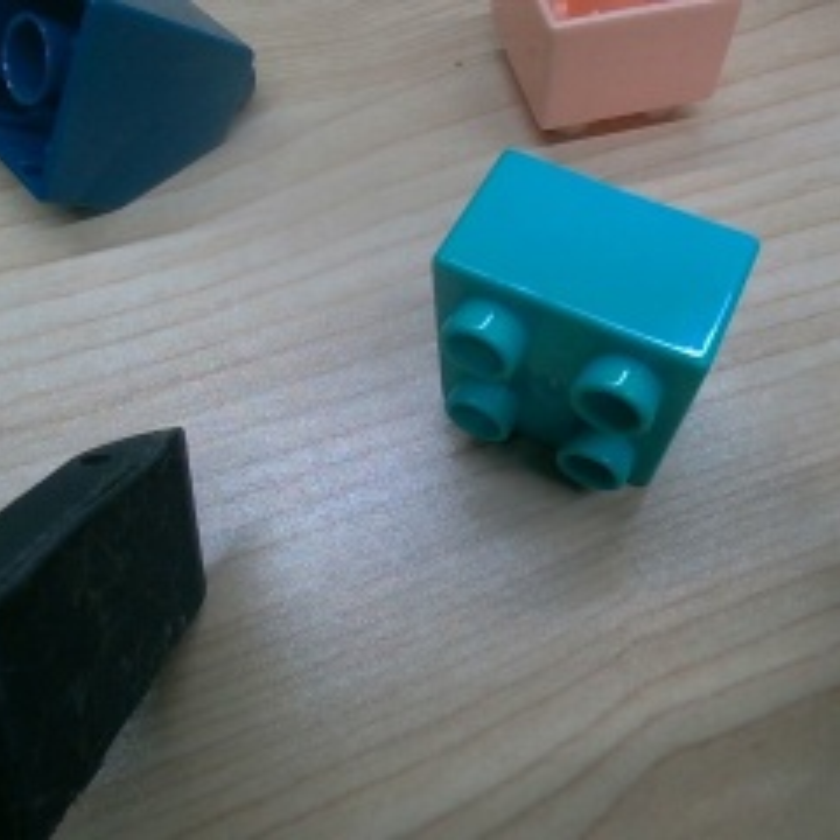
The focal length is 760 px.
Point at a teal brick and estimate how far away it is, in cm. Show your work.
Position in the image: (589, 306)
Edges: (434, 265), (706, 378)
Apparent span = sqrt((706 - 434)**2 + (378 - 265)**2) = 295 px
True span ~ 3.1 cm
Distance = focal length * true span / apparent span = 760 * 3.1 / 295 = 8.0 cm
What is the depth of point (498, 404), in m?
0.096
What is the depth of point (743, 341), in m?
0.116
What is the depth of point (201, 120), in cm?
12.8
